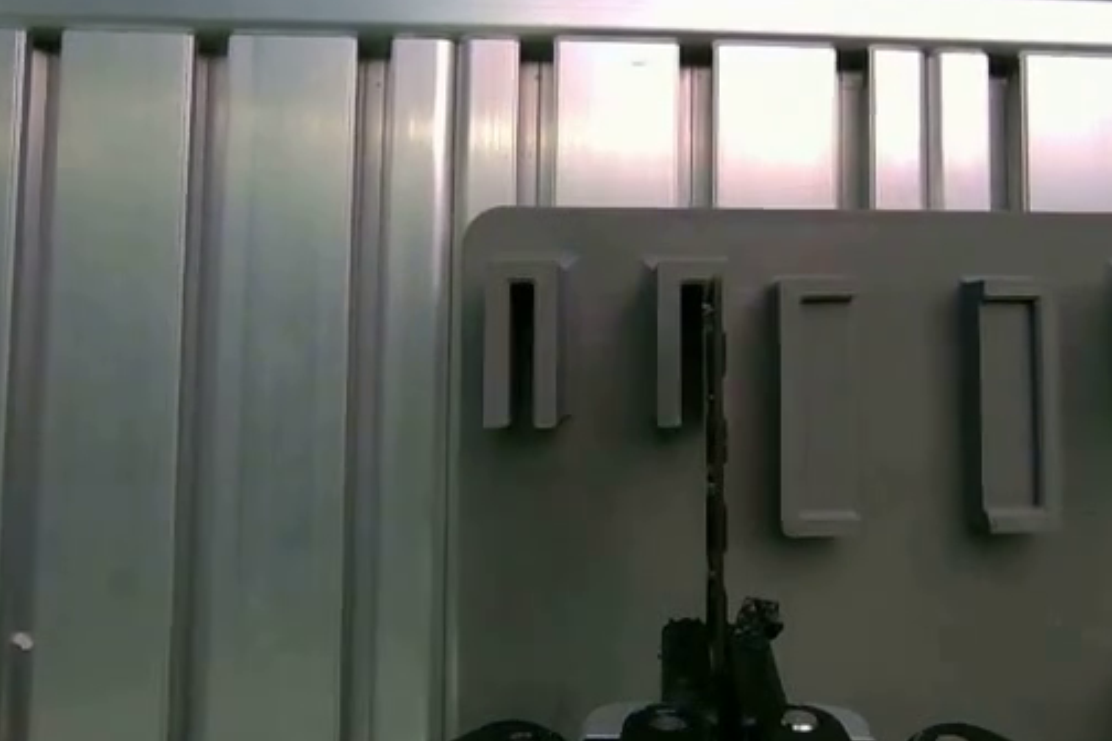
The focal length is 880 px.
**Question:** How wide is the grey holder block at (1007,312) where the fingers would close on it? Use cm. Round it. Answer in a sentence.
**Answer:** The width of the grey holder block at (1007,312) is 2 centimetres.

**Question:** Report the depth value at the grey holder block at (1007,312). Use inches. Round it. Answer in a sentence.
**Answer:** From where the picture was taken, the grey holder block at (1007,312) is about 8 inches away.

